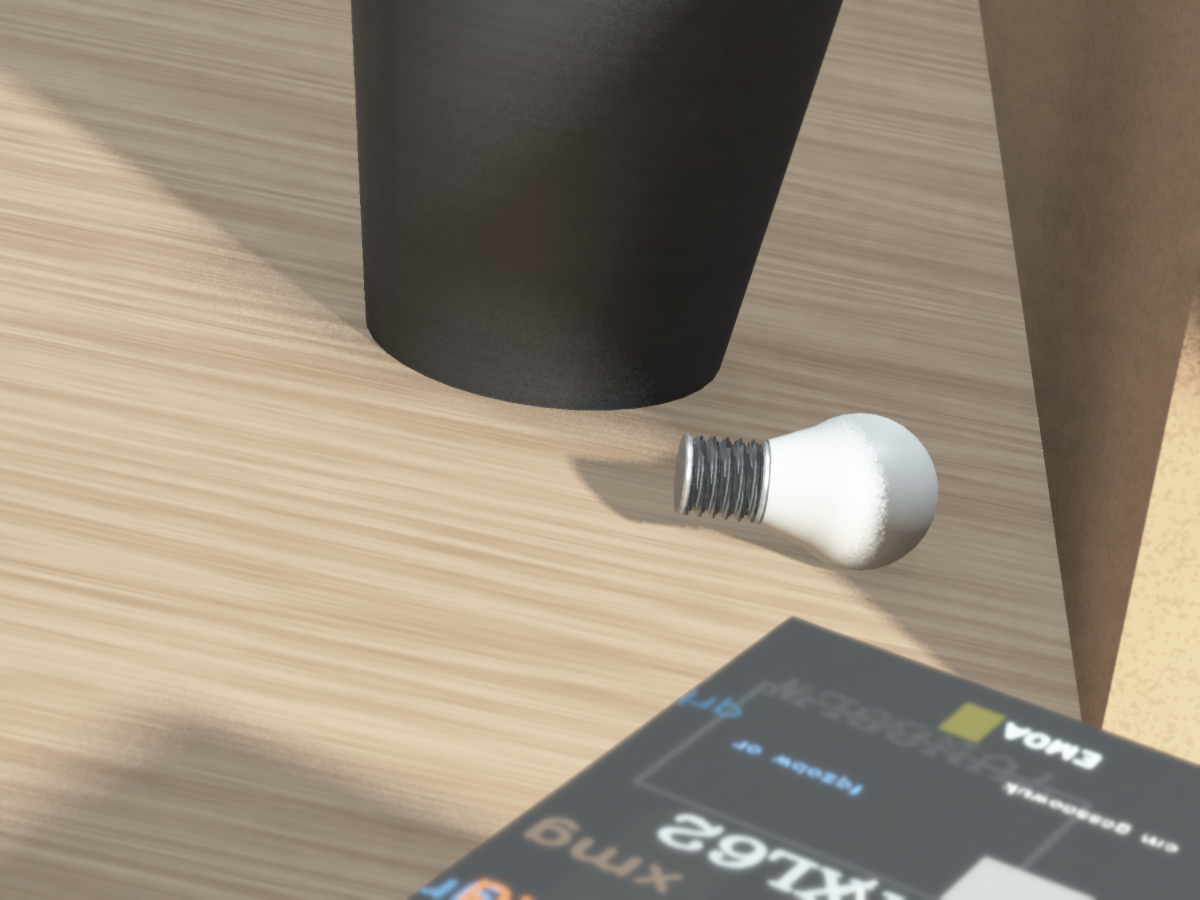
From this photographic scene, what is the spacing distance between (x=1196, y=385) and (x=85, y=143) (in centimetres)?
25.3

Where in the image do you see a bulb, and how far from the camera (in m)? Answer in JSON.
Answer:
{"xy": [819, 487], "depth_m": 0.549}

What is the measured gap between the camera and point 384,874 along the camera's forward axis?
466mm

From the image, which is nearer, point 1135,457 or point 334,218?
point 1135,457

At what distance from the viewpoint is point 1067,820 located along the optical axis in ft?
1.161

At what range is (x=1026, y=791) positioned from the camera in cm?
35.8

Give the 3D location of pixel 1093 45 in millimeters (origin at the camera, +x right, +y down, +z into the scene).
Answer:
(77, -63, 617)

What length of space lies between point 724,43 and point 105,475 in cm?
10.9

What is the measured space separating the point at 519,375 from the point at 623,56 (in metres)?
0.056

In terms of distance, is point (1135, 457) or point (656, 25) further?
point (656, 25)

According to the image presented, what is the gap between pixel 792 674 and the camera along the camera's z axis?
373mm

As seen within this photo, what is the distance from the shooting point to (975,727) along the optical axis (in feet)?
1.208

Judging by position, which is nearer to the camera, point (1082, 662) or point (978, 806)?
point (978, 806)

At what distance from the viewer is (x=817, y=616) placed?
0.545 meters

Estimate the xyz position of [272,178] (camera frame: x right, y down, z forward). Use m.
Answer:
(-0.056, -0.046, 0.672)

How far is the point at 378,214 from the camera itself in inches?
23.63

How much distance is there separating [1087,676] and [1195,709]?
0.024m

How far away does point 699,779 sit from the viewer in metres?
0.352
